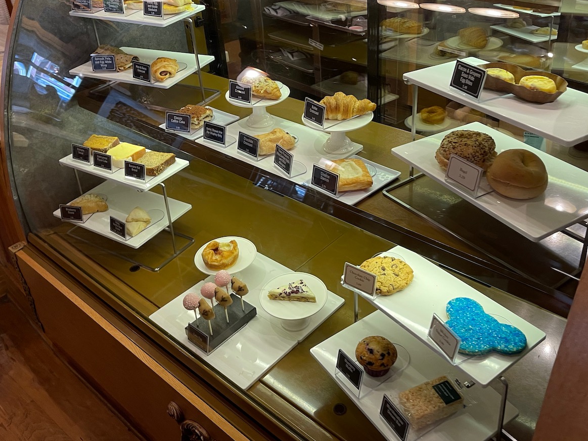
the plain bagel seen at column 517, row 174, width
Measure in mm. ~101 mm
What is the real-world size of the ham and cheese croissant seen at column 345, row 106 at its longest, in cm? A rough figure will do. ~12 cm
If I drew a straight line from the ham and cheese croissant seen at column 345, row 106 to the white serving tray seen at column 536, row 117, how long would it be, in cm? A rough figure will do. ~47 cm
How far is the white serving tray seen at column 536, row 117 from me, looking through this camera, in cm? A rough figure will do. ~126 cm
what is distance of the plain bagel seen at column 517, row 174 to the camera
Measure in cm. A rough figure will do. ~128 cm
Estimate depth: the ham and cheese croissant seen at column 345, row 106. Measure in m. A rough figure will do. ~1.62 m
